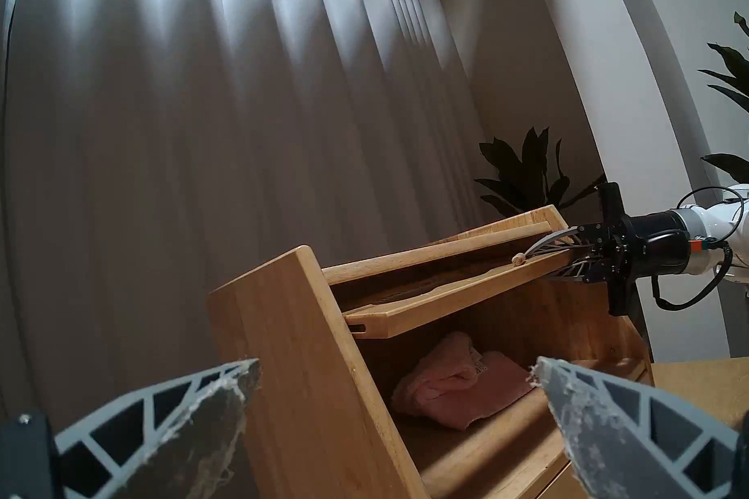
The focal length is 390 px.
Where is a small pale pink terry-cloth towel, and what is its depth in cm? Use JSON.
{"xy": [457, 386], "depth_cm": 44.5}
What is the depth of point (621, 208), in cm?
41.9
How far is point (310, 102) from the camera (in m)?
1.45
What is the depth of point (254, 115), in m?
1.29
